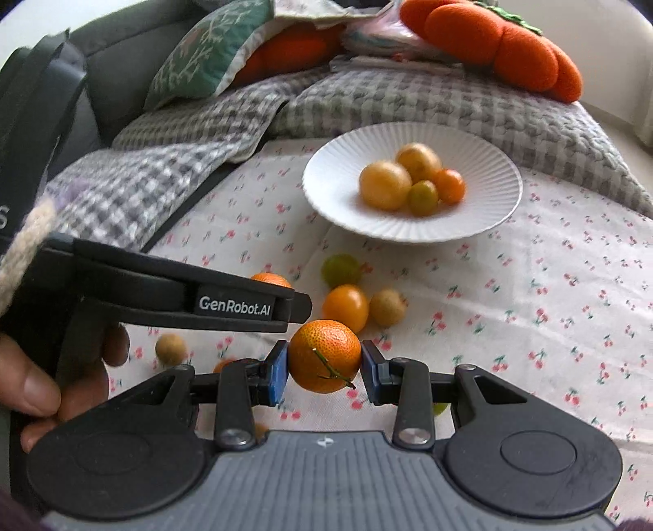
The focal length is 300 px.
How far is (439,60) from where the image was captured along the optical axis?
1.451ft

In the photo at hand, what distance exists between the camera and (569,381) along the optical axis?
0.501 feet

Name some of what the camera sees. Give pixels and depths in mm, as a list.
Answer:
- green pillow (204,53): 404 mm
- green stem (330,369): 116 mm

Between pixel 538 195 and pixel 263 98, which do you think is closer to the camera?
pixel 538 195

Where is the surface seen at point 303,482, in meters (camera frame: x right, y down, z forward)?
(-0.004, 0.036, 0.045)

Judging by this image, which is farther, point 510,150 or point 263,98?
point 263,98

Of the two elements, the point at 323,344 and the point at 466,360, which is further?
the point at 466,360

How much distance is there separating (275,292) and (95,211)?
334mm

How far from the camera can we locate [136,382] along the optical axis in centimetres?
20.8

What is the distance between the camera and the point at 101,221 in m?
0.288

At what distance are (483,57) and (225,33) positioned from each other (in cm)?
43.8

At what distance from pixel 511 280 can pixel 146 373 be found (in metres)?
0.310

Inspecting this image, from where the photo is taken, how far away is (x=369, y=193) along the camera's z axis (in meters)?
0.263

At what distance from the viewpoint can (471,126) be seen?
0.317m

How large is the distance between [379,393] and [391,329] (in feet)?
0.387

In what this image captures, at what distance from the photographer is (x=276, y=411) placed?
0.603 feet

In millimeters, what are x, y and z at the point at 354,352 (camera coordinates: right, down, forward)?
(12, 31, 123)

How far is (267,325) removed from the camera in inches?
4.40
